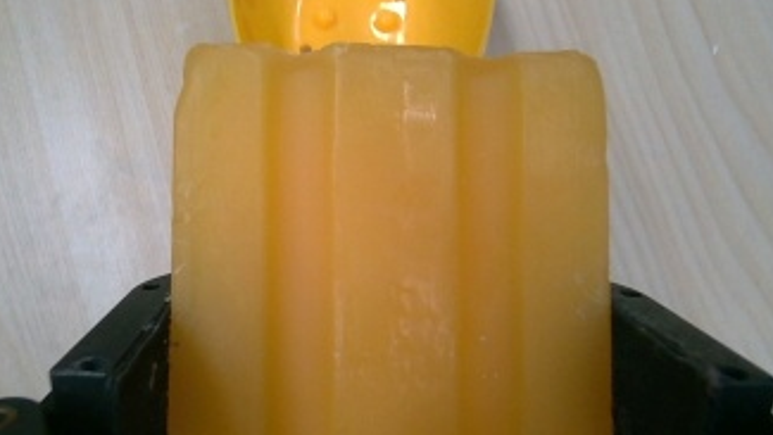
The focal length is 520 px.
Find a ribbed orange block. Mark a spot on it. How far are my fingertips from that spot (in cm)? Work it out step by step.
Where the fingertips would meet: at (370, 293), depth ≈ 11.2 cm
Ribbed orange block: at (393, 300), depth ≈ 7.3 cm
Forward = object depth - fingertip depth = 7.3 - 11.2 = -3.9 cm
Right of the fingertips ≈ 0.0 cm
Down from the fingertips ≈ -0.1 cm
Total distance = √(forward² + right² + down²) = √((-3.9)² + 0.0² + (-0.1)²) = 3.9 cm
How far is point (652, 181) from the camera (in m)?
0.199
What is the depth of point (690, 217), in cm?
19.8
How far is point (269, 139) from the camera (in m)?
0.076
